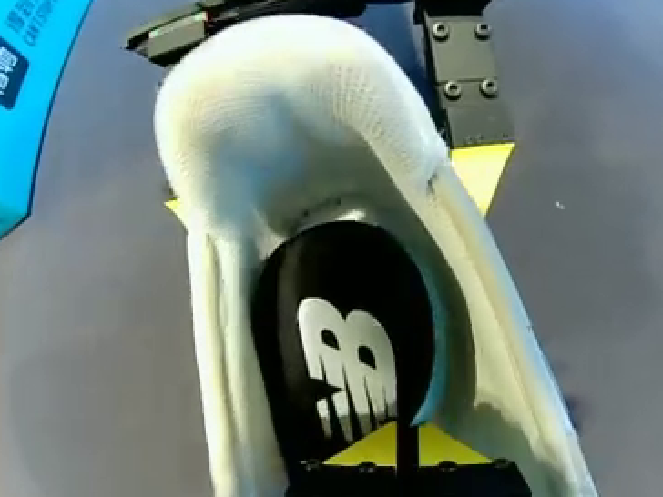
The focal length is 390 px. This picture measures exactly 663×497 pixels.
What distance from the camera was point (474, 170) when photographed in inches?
4.26

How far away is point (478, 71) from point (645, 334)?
13.6 centimetres

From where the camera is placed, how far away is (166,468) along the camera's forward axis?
16.4 centimetres

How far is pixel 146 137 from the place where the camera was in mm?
215

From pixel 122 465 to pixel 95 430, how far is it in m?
0.027

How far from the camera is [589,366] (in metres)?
0.132

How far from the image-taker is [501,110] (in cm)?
10.6

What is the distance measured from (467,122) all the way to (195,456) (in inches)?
7.27

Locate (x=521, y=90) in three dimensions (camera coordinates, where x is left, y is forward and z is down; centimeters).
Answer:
(-9.3, 16.8, -8.4)

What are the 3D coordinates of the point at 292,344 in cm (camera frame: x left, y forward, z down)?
(1.1, 10.1, 2.6)

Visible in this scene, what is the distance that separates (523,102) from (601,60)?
0.067m

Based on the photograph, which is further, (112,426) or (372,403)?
(112,426)

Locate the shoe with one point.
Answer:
(285, 104)

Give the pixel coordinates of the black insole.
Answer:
(350, 341)

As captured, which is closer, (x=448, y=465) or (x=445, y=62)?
(x=448, y=465)

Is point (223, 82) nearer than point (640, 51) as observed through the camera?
Yes

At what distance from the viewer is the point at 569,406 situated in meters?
0.130

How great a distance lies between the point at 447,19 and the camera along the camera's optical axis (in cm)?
10.5

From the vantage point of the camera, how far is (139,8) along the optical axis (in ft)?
0.877
